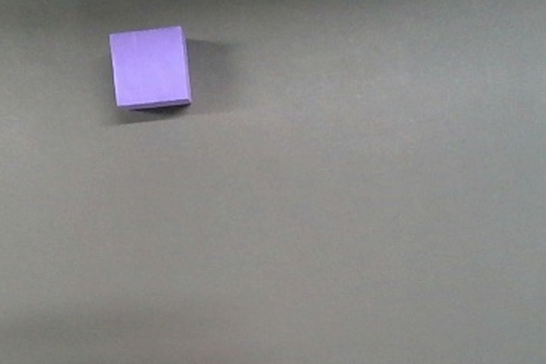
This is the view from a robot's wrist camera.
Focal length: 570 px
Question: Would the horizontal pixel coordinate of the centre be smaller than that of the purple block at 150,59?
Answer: no

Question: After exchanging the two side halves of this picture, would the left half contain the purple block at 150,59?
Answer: no

